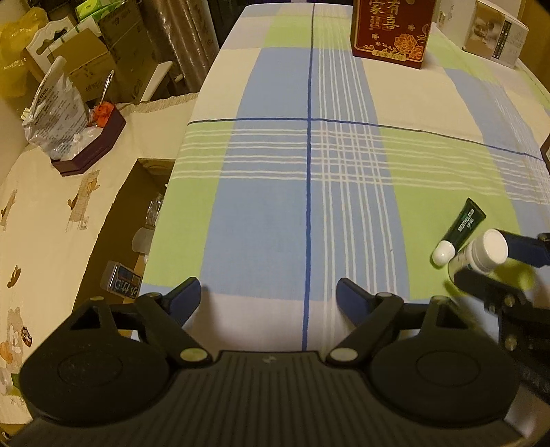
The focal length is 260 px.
Prompt: Quick one: depth of the surface at x=418, y=400 in cm? A rough figure will do. Format: JSON
Response: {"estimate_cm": 4}

Prompt: Along the viewing direction, how far away is the surface at x=347, y=326 in cm? A rough figure will do. Format: JSON
Response: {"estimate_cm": 15}

Prompt: Depth to the surface at x=445, y=144, please. I need it in cm. A rough figure will do. Format: JSON
Response: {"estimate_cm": 21}

Prompt: Tell me if the surface at x=405, y=76 is farther away than the surface at x=197, y=338. Format: JSON
Response: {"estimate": true}

